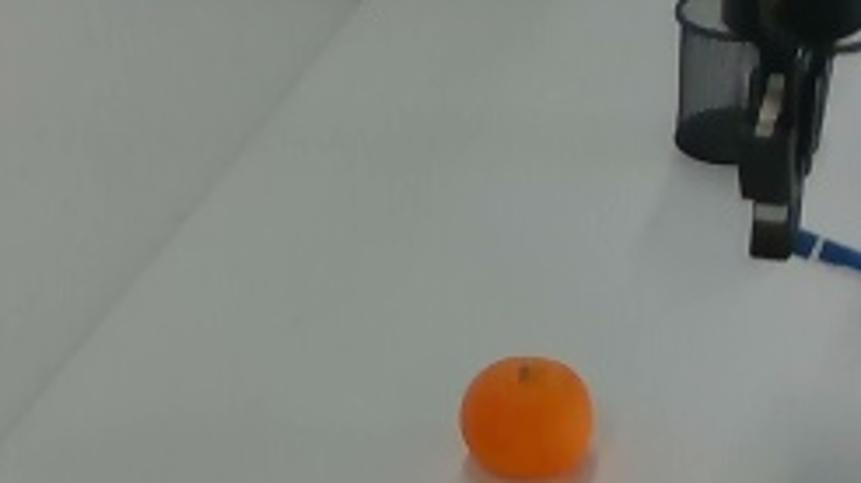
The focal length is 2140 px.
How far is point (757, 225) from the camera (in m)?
1.131
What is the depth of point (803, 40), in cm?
105.4
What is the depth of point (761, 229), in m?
1.132
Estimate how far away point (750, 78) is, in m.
1.093
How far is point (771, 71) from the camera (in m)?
1.067
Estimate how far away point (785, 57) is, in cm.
106.0
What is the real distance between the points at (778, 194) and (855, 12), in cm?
9.9
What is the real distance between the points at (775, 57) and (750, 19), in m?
0.023
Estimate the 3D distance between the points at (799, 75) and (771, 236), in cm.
9.8
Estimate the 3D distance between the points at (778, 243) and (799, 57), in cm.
10.9
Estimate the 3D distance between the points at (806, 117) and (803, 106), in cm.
0.6
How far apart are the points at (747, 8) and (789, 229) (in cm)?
13.1
